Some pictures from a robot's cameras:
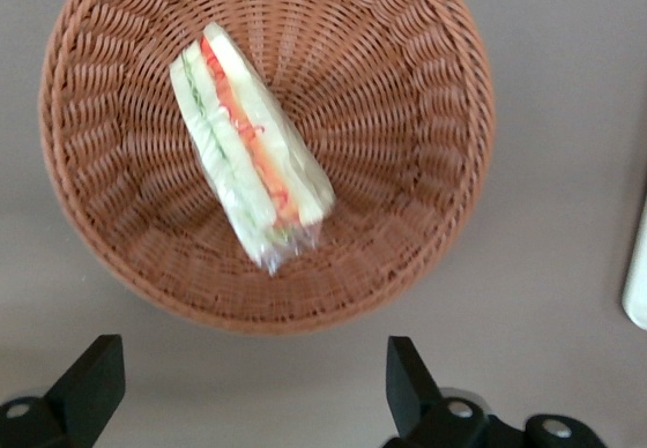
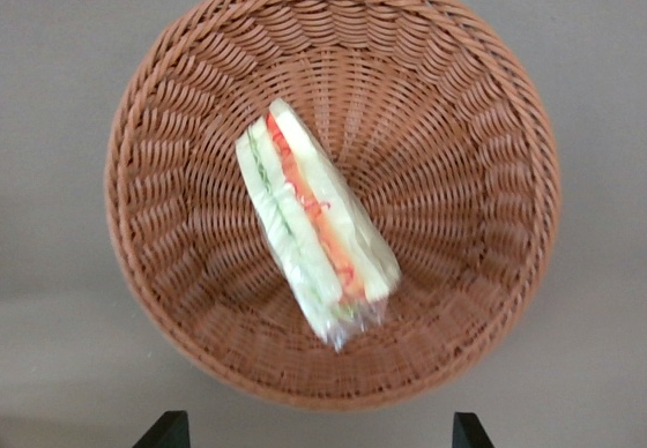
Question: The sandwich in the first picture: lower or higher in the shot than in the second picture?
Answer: higher

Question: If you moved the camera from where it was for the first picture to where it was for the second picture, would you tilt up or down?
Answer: up

